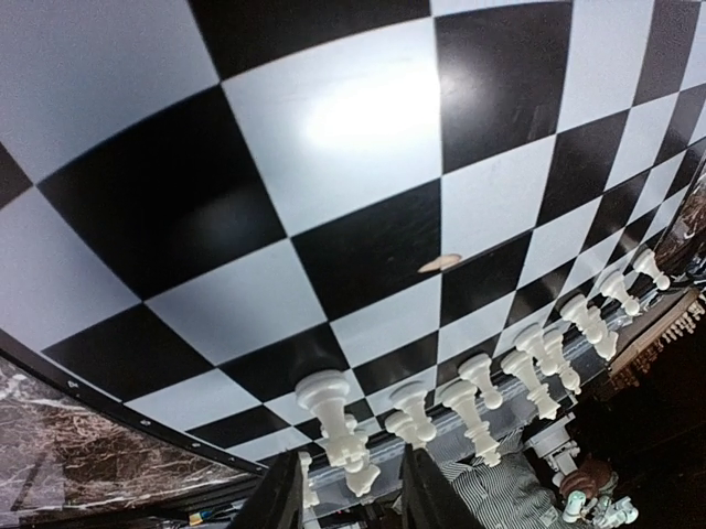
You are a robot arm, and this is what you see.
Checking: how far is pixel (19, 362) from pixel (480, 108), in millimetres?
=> 112 millimetres.
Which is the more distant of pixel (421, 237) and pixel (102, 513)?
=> Pixel (102, 513).
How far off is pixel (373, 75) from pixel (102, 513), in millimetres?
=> 383 millimetres.
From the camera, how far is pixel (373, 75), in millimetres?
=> 51 millimetres.
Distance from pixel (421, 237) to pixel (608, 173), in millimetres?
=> 67 millimetres.
